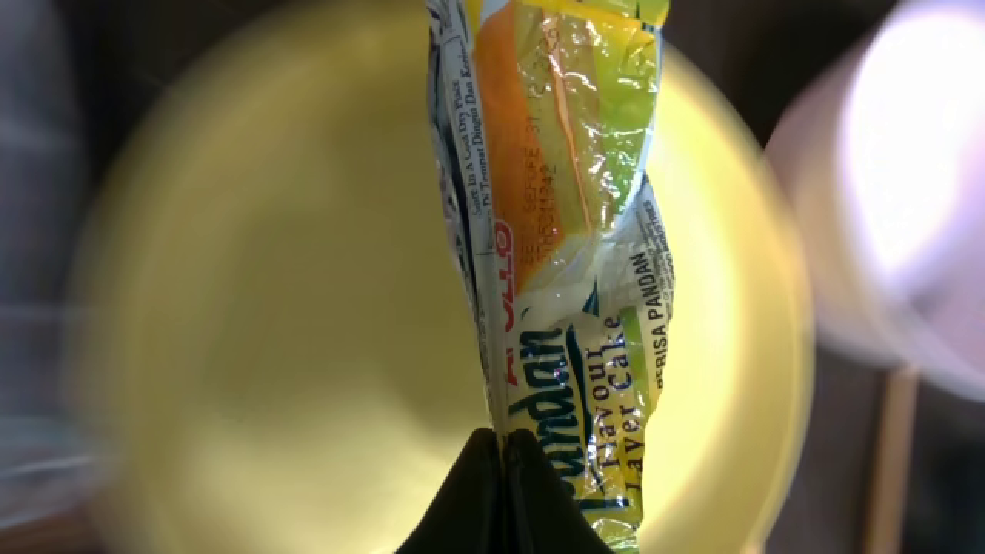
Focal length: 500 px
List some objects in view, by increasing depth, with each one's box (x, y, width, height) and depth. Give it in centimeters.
- clear plastic container: [0, 0, 89, 532]; 11.8 cm
- yellow round bowl: [77, 2, 736, 552]; 13.3 cm
- brown wooden stick: [863, 366, 57, 188]; 18.4 cm
- white cup: [766, 0, 219, 400]; 19.0 cm

